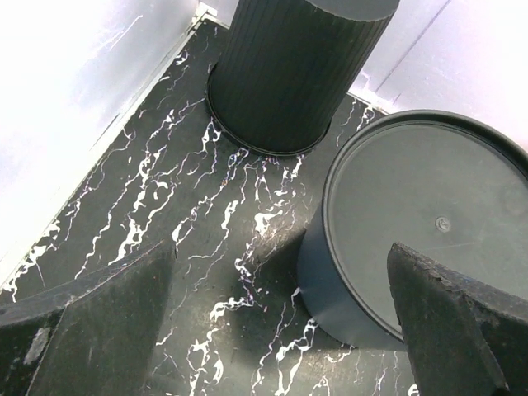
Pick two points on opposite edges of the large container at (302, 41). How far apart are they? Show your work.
Real size ≈ 18.6 cm
Edge pixels: (231, 23), (348, 89)
Size in the image = √((348 − 231)² + (89 − 23)²) = 134 px
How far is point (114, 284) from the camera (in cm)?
9.7
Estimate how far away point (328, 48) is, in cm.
42.4
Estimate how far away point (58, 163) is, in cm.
46.3
